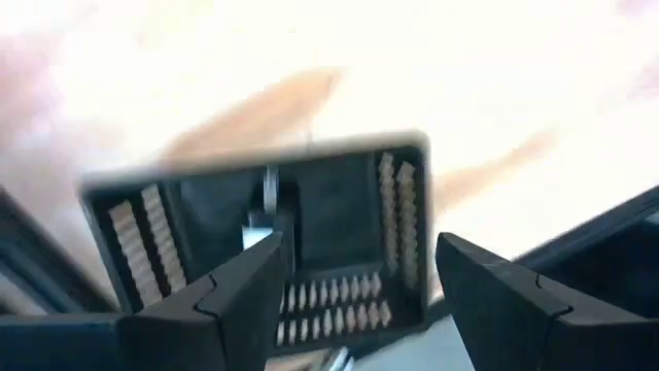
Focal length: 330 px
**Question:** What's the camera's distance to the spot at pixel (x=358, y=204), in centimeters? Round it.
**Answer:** About 21 centimeters

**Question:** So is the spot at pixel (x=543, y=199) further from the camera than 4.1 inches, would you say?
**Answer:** Yes

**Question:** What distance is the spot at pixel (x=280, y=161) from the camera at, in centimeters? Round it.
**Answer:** About 20 centimeters

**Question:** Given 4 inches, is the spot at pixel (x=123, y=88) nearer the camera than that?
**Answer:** No

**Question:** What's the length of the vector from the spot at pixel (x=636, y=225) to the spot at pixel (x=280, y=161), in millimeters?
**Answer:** About 283 millimeters

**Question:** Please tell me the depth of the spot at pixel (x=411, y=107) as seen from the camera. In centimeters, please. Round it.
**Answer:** About 21 centimeters

